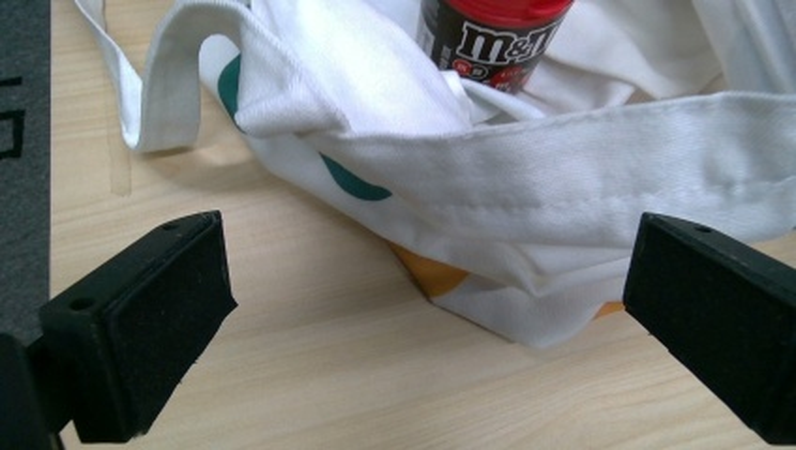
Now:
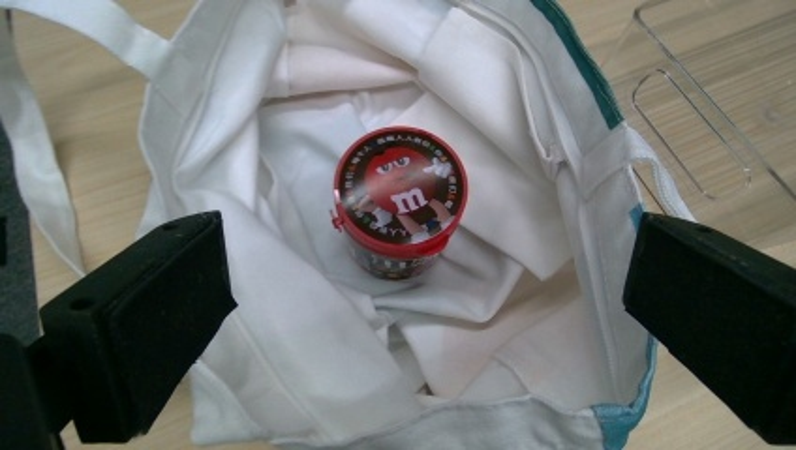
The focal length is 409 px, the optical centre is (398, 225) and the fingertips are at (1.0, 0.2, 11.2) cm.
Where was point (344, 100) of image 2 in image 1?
out of view
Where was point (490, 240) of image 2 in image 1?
[590, 67]
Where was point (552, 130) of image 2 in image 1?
out of view
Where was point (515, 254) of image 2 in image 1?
[624, 75]
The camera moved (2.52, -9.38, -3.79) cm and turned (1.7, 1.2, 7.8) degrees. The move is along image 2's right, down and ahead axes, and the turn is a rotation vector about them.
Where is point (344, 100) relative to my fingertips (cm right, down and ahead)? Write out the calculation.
In image 1: out of view, so can't triangulate
Depth ≈ 29.1 cm
Right of the camera = (x − centre x) × depth / focal length = (344 − 398) × 29.1 / 409 = -3.8 cm
Down from the camera = (y − centre y) × depth / focal length = (100 − 225) × 29.1 / 409 = -8.9 cm
Offset = (right, down, depth) − fingertips = (-3.8, -8.9, 29.1) − (1.0, 0.2, 11.2) = (-4.8, -9.1, 17.9) cm
Would the fingertips close on that exact spot? no
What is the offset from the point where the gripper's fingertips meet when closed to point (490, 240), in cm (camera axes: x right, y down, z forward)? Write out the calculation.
In image 1: (590, 67)
Lens distortion: small
With the camera's turn undone = (590, 67) rotated by (-1.7, -1.2, -7.8) degrees = (556, 59)
Parallax in y = 59 − 240 = -181 px
Pixels from centre = 59 − 225 = -166 px
Depth = (focal length × move down − pixels from centre × move ahead) / parallax = (409 × (-9.38) − (-166) × (-3.79)) / (-181) = (-3836.42 − 629.14) / (-181) = -4465.56 / (-181) = 24.7 cm
Right of the camera = (x − centre x) × depth / focal length = (490 − 398) × 24.7 / 409 = 5.6 cm
Down from the camera = (y − centre y) × depth / focal length = (240 − 225) × 24.7 / 409 = 0.9 cm
Offset = (right, down, depth) − fingertips = (5.6, 0.9, 24.7) − (1.0, 0.2, 11.2) = (4.6, 0.7, 13.5) cm
Would the fingertips close on that exact spot? no
